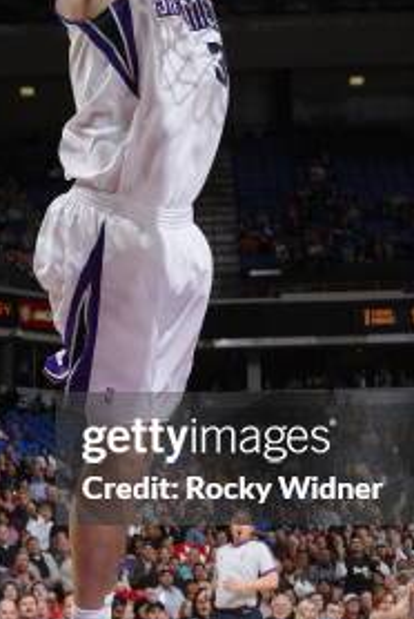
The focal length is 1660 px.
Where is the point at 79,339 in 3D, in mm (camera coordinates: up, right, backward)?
(-57, -242, -3131)

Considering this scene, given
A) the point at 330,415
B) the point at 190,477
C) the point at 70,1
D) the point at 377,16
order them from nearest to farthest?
the point at 70,1 < the point at 190,477 < the point at 330,415 < the point at 377,16

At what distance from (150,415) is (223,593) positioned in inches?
356

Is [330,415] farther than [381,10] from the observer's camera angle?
No

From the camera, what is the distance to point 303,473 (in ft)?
13.6

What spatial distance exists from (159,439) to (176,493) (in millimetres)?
650

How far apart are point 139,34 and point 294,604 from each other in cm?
1253

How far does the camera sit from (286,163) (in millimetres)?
34674

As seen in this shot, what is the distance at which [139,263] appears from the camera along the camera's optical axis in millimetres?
3126

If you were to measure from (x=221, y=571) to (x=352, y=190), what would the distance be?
74.0ft

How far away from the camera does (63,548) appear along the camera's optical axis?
1650cm

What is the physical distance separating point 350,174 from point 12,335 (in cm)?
857

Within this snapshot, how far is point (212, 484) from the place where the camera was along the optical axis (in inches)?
155

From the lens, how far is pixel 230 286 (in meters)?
31.6

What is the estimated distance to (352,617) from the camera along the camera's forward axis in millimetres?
14708

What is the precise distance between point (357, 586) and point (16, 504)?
4962 mm

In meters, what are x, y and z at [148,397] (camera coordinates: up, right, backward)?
(-0.16, -0.11, -3.09)

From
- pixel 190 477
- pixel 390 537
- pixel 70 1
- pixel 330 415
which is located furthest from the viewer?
pixel 390 537

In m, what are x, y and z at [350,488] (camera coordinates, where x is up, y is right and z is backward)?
(-0.45, 0.36, -4.24)

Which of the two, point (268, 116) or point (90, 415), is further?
point (268, 116)

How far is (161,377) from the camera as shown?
3143 mm

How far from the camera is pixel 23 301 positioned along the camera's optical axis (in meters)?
30.1

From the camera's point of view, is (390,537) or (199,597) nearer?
(199,597)
